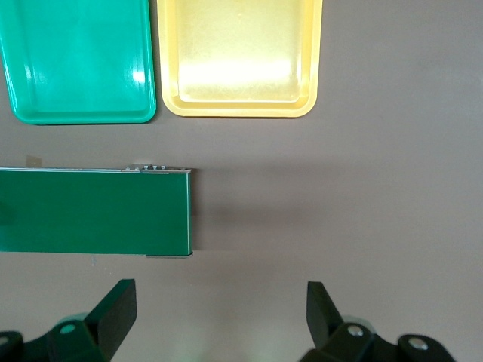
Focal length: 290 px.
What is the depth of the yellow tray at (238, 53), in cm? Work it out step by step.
Real size ~ 26.9 cm
Edge pixels: (160, 58), (319, 58)
Size in the image = 319 - 160 = 159 px
Distance = focal length * real size / size in the image = 290 * 26.9 / 159 = 49.1 cm
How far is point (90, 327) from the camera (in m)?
0.112
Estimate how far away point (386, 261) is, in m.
0.595
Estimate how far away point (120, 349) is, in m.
0.643
